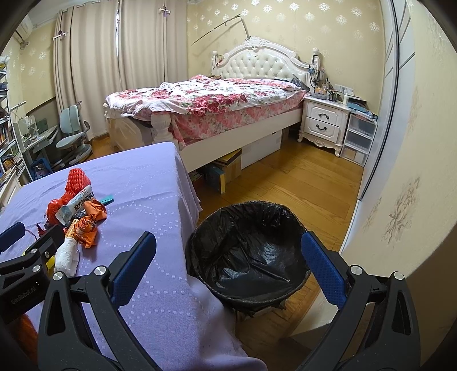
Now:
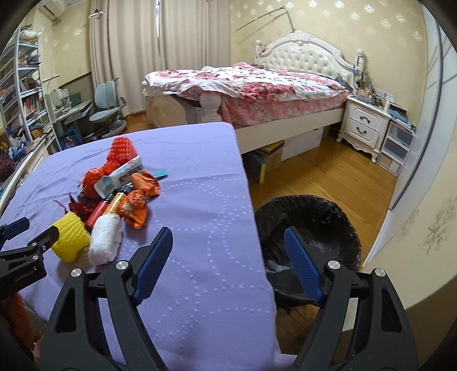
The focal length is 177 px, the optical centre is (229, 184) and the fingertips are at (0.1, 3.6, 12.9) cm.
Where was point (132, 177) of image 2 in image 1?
[84, 204]
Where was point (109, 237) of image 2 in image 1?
[68, 256]
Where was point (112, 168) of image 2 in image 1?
[69, 198]
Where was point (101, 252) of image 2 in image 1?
[62, 269]
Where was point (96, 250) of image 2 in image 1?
[59, 267]
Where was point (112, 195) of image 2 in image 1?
[70, 221]
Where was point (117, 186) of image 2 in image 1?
[74, 214]
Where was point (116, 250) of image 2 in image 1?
[75, 267]
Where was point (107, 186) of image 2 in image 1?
[66, 214]
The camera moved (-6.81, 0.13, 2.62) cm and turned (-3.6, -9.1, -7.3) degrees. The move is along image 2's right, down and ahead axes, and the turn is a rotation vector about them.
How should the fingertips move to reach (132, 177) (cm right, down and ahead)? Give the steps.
Same point in image 1: (84, 204)
Lens distortion: too large to triangulate
Depth ≈ 25.6 cm
Right of the camera ≈ -15.8 cm
Down from the camera ≈ -1.2 cm
From the fingertips = (right, down, depth) - fingertips = (-15.8, -1.2, 25.6) - (0.1, 3.6, 12.9) = (-15.9, -4.8, 12.7) cm
Between the fingers? no
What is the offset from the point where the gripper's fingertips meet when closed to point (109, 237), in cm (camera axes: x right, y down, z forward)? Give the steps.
Same point in image 1: (68, 256)
Lens distortion: too large to triangulate
Depth ≈ 16.0 cm
Right of the camera ≈ -13.6 cm
Down from the camera ≈ 6.0 cm
From the fingertips = (right, down, depth) - fingertips = (-13.6, 6.0, 16.0) - (0.1, 3.6, 12.9) = (-13.7, 2.4, 3.1) cm
Between the fingers? no
